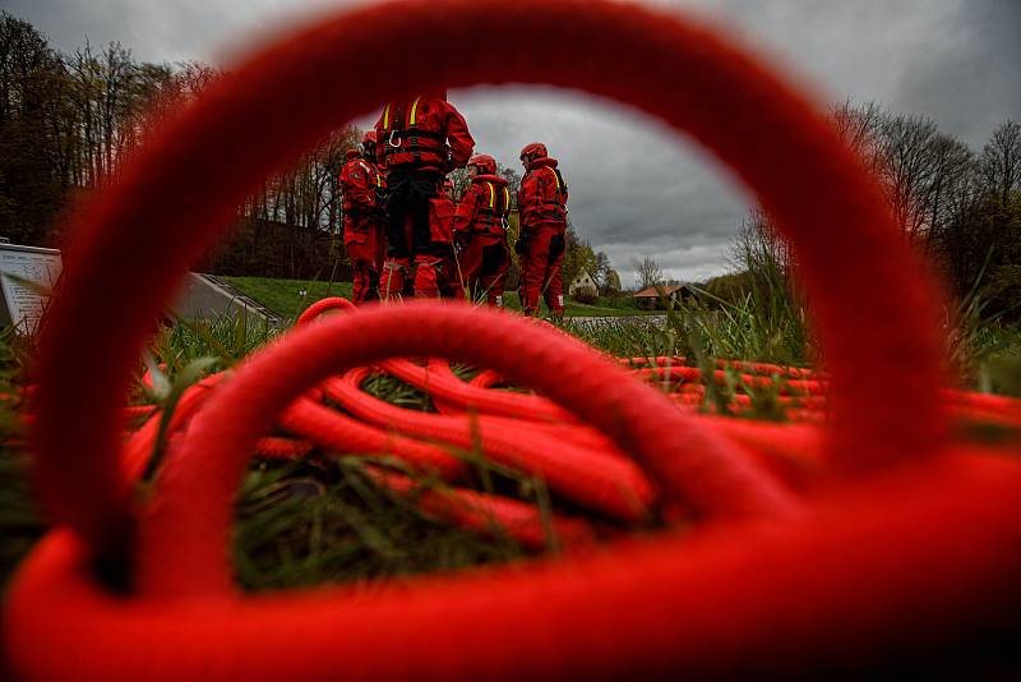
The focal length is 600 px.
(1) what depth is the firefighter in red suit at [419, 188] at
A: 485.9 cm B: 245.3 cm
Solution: A
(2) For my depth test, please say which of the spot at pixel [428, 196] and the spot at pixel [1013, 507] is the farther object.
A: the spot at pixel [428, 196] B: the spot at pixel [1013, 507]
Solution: A
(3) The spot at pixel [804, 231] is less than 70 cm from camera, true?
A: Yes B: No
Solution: B
